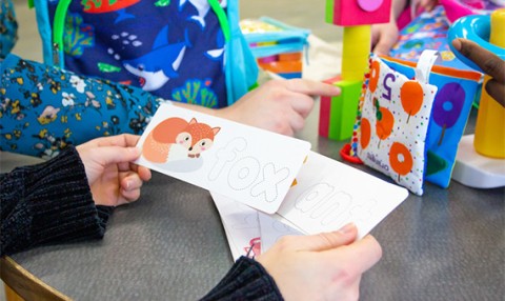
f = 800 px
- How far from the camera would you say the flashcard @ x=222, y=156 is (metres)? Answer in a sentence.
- Measured from the camera, the flashcard @ x=222, y=156 is 0.833m away.
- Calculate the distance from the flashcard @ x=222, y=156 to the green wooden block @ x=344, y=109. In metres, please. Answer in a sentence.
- A string stretched from the flashcard @ x=222, y=156 to the green wooden block @ x=344, y=109 would measure 0.221m.
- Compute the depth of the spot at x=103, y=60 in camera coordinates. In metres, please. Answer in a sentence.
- The spot at x=103, y=60 lies at roughly 1.041m from the camera.
